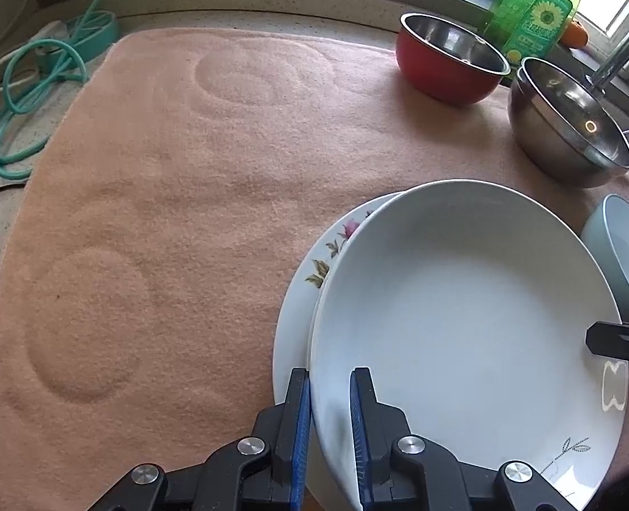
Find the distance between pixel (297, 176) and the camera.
0.218 meters
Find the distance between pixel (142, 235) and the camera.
0.186 meters
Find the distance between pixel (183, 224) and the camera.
0.193 meters
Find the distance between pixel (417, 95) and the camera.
0.289 meters
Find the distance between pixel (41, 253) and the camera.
0.168 meters
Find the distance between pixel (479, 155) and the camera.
0.264 meters
